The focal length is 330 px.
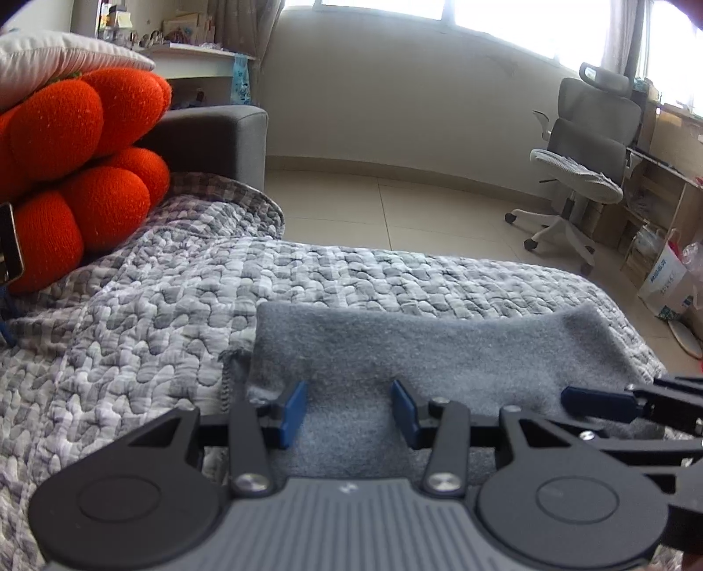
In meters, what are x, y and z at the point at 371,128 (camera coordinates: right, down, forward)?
(0.141, -1.088, 1.763)

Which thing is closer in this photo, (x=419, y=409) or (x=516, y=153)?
(x=419, y=409)

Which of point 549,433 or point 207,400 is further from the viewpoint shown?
point 207,400

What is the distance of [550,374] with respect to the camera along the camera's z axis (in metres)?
0.186

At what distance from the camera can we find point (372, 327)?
0.643ft

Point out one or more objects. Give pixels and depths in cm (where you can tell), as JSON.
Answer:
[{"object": "paper bag", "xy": [664, 277]}, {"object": "grey fleece garment", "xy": [440, 352], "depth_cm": 19.0}, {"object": "office chair", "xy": [580, 167], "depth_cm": 108.2}, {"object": "quilted bed cover", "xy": [154, 330], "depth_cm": 21.8}]

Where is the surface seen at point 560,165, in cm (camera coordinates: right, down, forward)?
(92.9, -62.3, 110.9)

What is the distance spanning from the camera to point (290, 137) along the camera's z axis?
5.907ft

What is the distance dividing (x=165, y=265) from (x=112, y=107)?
0.686ft

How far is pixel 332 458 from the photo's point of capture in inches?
5.20

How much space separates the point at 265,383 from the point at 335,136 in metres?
1.968

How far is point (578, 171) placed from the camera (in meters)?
1.063

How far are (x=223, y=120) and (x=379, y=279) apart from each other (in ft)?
1.237

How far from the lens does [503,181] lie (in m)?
1.906

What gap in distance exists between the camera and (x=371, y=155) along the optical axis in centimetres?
187.4

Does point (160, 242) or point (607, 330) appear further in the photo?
point (160, 242)

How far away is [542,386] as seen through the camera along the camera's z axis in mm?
174

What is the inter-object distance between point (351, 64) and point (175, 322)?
192.5 cm
